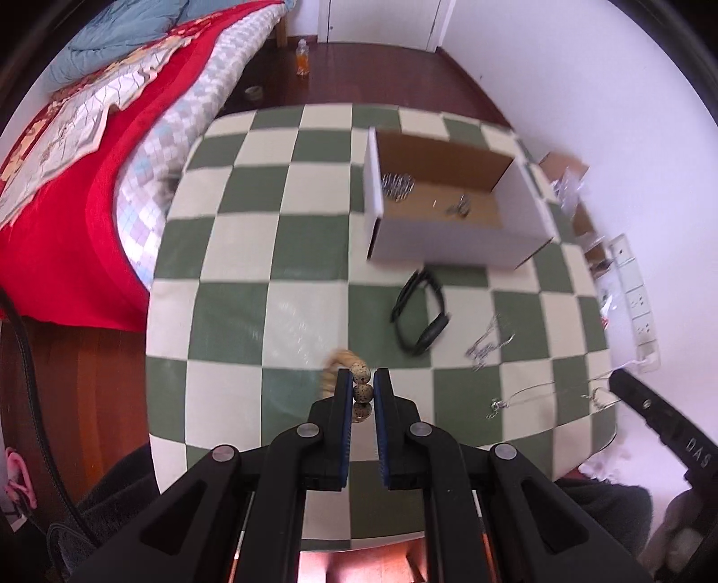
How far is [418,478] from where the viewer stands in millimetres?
63

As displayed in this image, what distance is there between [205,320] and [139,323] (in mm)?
322

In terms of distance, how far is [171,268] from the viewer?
0.232 m

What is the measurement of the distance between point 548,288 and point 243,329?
1.089 ft

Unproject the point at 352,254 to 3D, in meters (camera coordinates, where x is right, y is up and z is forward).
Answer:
(-0.008, 0.046, 0.257)

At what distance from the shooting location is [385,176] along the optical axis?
0.287 metres

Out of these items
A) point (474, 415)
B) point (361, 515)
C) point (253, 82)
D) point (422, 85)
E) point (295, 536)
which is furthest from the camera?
point (422, 85)

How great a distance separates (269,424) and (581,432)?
33.8 cm

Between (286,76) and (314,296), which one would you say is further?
(286,76)

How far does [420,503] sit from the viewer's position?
0.188 meters

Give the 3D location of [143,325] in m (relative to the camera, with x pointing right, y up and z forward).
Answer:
(-0.409, -0.041, 0.400)

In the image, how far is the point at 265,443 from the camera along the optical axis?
0.636ft

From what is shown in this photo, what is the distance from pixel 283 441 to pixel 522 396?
0.812 feet

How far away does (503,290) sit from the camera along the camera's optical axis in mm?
263

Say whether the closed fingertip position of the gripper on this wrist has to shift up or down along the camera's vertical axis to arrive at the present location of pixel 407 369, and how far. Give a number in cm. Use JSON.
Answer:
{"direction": "down", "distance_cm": 2.0}

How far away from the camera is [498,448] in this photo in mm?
64

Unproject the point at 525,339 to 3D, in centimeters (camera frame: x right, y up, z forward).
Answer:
(17.1, -3.6, 24.9)

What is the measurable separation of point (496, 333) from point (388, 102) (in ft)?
4.057

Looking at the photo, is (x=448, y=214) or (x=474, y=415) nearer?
(x=474, y=415)

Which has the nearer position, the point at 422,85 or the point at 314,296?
the point at 314,296

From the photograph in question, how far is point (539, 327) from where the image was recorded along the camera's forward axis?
0.255m

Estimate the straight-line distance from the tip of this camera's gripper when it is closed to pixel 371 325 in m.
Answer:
0.108

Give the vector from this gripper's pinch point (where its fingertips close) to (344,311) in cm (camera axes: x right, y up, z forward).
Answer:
(-1.4, 2.8, 10.7)

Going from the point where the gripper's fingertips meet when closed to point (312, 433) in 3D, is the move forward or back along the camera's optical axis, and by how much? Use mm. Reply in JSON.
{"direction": "back", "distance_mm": 57}

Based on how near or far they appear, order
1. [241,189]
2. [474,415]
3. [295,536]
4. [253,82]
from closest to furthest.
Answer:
1. [295,536]
2. [474,415]
3. [241,189]
4. [253,82]

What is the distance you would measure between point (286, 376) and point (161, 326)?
135mm

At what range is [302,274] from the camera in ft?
0.803
